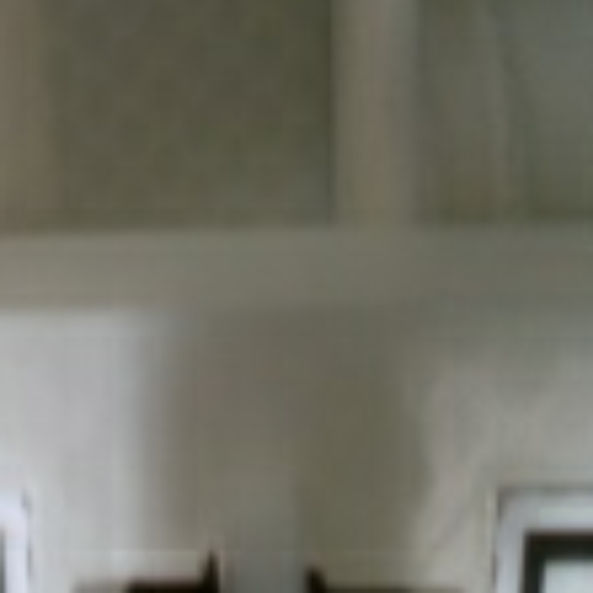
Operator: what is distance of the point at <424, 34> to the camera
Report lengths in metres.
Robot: Close to 0.100 metres.
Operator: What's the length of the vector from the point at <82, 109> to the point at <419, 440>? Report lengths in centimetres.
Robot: I get 7.6 centimetres.
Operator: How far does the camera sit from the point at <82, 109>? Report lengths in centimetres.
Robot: 13.5 centimetres or so.
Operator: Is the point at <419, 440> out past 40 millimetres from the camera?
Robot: yes
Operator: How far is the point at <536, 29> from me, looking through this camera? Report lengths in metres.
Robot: I'd estimate 0.102 metres.
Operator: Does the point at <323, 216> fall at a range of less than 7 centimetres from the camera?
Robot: no
